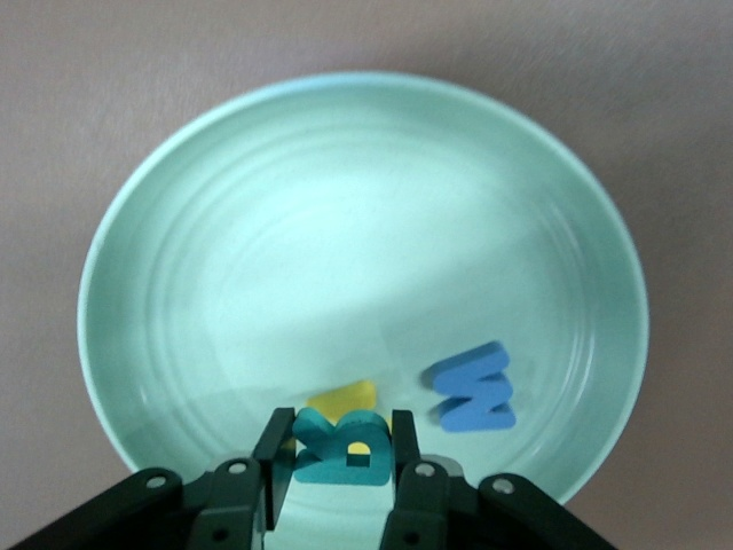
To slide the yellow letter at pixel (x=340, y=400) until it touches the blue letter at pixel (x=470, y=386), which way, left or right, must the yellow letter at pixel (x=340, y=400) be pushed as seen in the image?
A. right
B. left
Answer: A
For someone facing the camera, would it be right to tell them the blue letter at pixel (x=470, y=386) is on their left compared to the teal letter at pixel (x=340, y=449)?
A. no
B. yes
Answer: B
